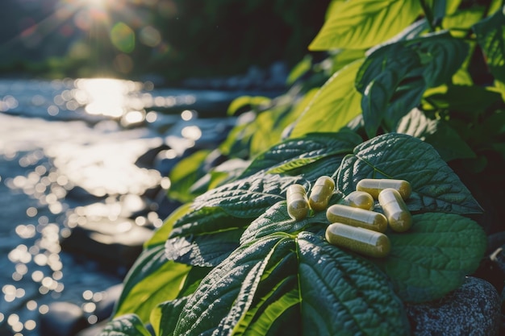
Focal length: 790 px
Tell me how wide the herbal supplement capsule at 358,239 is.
0.8 centimeters

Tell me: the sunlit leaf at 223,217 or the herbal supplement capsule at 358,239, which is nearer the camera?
The herbal supplement capsule

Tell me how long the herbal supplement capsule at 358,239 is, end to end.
2.0 centimeters

